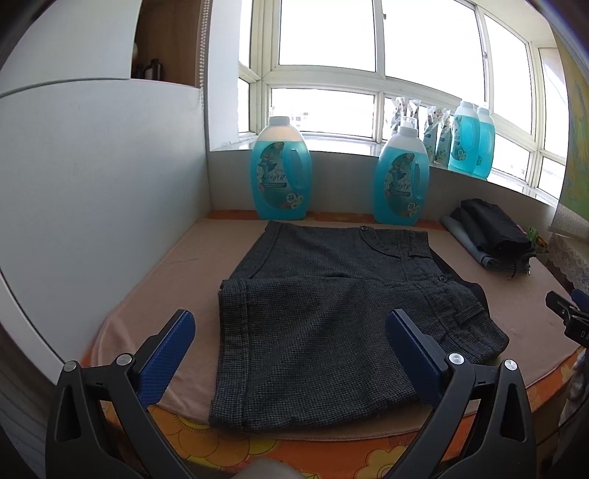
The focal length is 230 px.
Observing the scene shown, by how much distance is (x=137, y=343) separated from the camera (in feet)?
0.798

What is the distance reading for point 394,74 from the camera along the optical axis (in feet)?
3.288

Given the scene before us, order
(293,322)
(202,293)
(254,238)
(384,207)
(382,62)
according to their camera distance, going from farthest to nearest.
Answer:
(382,62), (384,207), (254,238), (202,293), (293,322)

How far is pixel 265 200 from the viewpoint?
60.1 cm

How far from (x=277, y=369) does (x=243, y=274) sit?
20.2cm

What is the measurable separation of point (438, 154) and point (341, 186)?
44.1cm

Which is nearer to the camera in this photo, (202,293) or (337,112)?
(202,293)

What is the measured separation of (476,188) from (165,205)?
935mm

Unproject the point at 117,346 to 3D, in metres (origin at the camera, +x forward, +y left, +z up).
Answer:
(0.225, 0.242, -0.143)

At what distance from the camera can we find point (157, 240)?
1.425 ft

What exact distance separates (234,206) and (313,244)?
350mm

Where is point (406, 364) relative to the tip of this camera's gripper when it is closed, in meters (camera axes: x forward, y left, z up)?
(-0.053, -0.049, -0.015)

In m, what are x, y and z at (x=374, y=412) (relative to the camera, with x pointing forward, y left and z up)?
(0.165, -0.082, -0.163)

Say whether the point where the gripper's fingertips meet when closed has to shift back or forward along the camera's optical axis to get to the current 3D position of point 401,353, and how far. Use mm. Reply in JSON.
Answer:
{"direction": "back", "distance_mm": 48}

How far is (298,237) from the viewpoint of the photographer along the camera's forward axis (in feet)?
1.605

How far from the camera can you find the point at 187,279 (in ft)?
1.251

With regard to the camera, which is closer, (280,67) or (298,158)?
(298,158)

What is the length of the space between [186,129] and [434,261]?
668 millimetres

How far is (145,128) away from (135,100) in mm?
68

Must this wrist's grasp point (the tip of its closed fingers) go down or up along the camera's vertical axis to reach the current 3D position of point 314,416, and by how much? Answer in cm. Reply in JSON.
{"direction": "down", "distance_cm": 12.8}

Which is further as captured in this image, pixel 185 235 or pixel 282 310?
pixel 185 235

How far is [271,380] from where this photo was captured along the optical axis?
20.0cm

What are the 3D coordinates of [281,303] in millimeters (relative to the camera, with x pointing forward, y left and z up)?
(291, 11, -77)

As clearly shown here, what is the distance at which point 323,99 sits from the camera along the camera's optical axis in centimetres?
117.0

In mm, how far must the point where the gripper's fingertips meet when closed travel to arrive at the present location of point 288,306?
167

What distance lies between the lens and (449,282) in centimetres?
31.6

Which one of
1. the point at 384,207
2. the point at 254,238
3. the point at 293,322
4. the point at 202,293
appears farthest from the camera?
the point at 384,207
